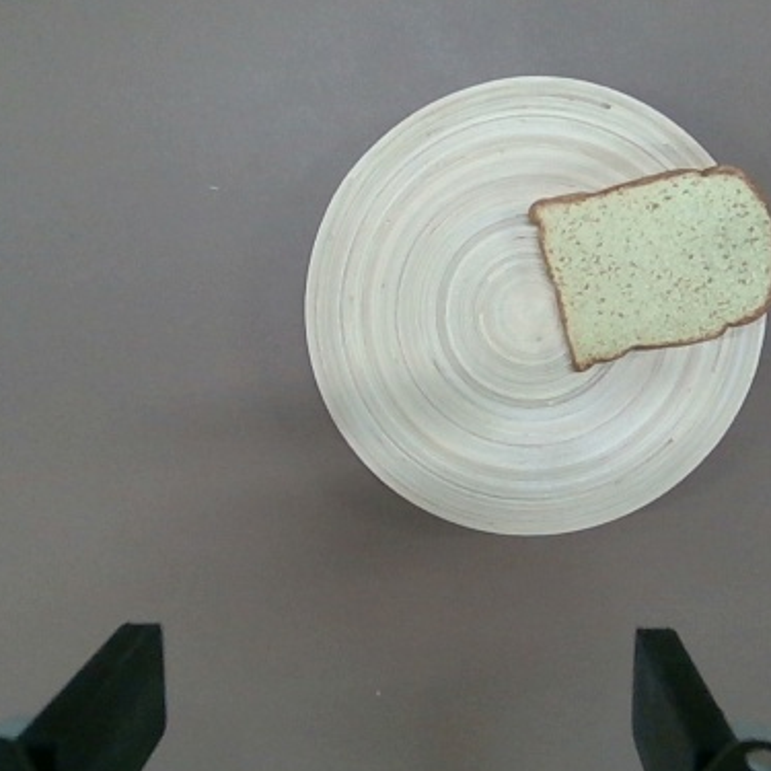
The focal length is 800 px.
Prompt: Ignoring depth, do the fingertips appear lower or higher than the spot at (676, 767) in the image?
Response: higher

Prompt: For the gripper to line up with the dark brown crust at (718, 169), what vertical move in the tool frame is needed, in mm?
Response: up by 138 mm

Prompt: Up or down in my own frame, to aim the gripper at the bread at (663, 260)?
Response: up

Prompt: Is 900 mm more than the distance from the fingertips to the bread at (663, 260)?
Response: yep

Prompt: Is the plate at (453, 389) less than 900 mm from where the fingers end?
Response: yep

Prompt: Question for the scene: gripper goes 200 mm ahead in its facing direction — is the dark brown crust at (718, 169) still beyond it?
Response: yep

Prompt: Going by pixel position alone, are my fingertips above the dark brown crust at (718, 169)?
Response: nope

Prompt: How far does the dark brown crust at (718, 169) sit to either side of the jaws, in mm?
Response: right by 169 mm

